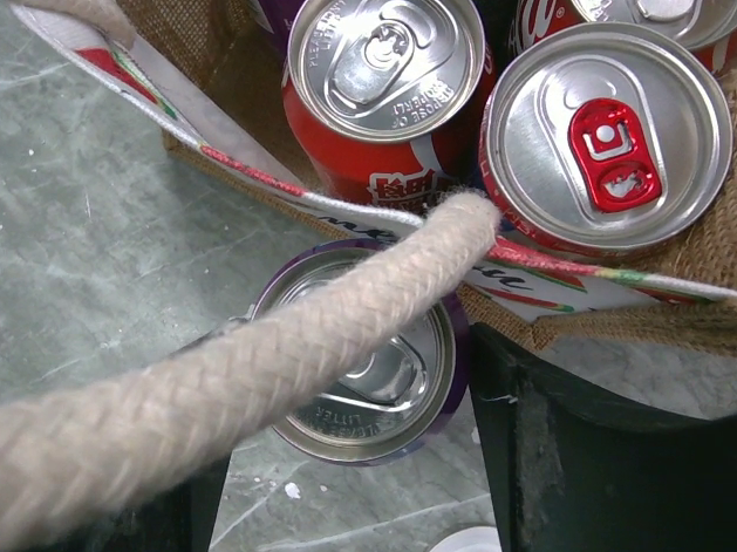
dist the purple beverage can @ [380, 401] to the surface at [162, 271], in inches? Digits only.
7
Estimate depth: the purple beverage can @ [380, 401]. [inches] Digits only.
5
Distance of the surface at [134, 285] from the lens, in inches? Digits only.
10
Tell me how far into the scene the surface at [369, 472] sits, measured from the camera. [inches] Digits only.
9
Give me the range from the camera to the surface at [395, 431]. [inches] Digits only.
4
If I'm looking through this camera, how far away is the surface at [322, 254], in inches? Digits only.
5
Depth reading at the surface at [138, 213], in inches? Digits only.
10
